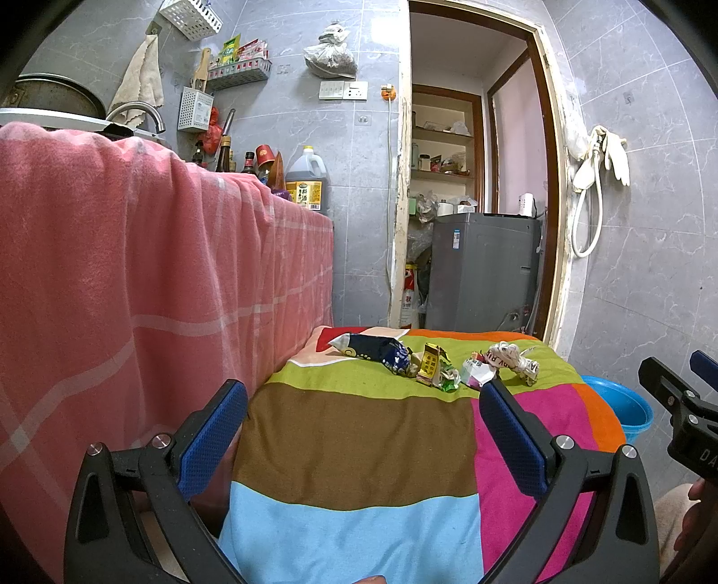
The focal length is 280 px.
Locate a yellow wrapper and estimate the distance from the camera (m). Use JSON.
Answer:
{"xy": [430, 369], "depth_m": 0.353}

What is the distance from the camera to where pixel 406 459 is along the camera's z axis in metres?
0.220

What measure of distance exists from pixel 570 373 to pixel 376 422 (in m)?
0.326

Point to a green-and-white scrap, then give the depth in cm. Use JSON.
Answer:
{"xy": [450, 380], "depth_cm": 34.5}

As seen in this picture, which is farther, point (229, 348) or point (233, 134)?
point (233, 134)

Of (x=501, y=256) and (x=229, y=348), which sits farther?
(x=501, y=256)

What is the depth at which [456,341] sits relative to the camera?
0.514 metres

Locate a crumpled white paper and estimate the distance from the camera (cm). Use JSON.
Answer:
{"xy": [512, 360], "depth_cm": 33.5}

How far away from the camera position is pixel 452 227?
1.388 meters

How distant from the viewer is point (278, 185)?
716 mm

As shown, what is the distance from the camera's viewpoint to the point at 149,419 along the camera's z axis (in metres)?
0.134

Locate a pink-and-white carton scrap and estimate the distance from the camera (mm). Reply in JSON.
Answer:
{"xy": [477, 374], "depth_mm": 351}

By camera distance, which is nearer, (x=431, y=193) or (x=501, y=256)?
(x=501, y=256)

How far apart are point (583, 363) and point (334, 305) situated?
1.074 m

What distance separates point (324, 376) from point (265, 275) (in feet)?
0.489

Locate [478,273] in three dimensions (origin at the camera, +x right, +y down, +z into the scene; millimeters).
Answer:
(591, -147, 1288)

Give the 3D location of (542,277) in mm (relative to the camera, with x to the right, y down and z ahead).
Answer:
(822, -113, 1044)

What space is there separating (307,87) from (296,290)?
0.832 metres

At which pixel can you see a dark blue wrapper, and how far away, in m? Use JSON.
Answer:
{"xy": [375, 351], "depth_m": 0.408}

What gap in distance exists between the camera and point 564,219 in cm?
87.5

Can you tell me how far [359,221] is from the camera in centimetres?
88.9

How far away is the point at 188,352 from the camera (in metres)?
0.160
